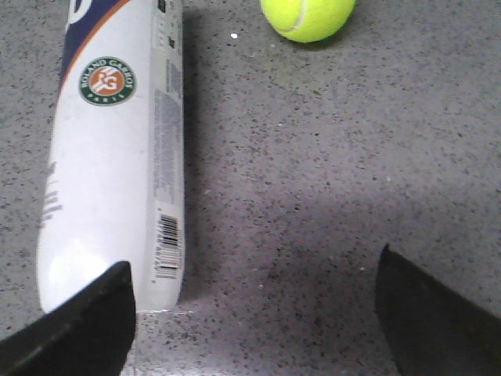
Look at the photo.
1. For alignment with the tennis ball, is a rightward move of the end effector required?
yes
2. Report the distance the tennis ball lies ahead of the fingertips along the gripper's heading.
around 17.9 cm
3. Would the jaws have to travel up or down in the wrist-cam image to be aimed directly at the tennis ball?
up
